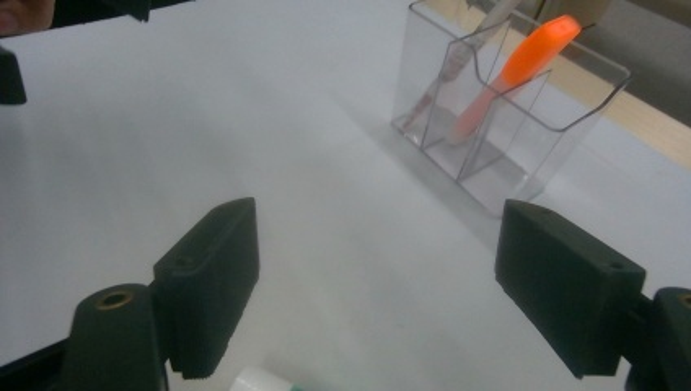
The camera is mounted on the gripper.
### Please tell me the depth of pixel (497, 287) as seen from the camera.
225 mm

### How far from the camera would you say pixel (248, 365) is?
191 mm

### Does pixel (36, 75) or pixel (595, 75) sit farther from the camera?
Pixel (36, 75)

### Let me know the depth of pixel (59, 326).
200 mm

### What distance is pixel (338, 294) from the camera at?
218 mm

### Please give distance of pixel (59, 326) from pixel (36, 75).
268 mm

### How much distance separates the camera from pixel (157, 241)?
235 mm

